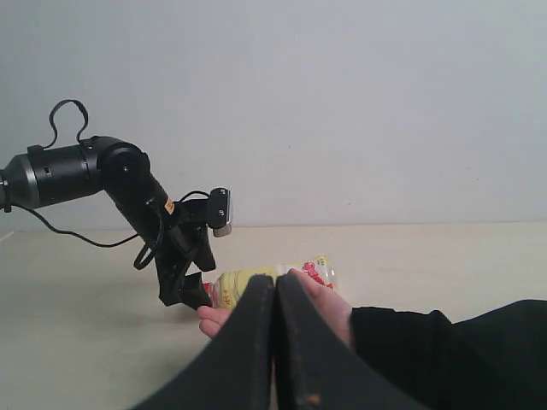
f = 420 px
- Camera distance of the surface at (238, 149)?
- About 78.1 cm from the camera.
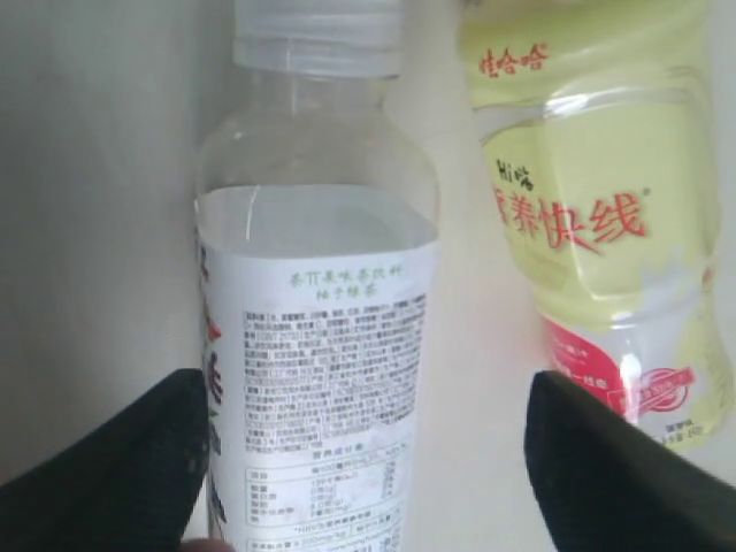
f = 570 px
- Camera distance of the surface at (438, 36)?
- About 18.1 cm from the camera.
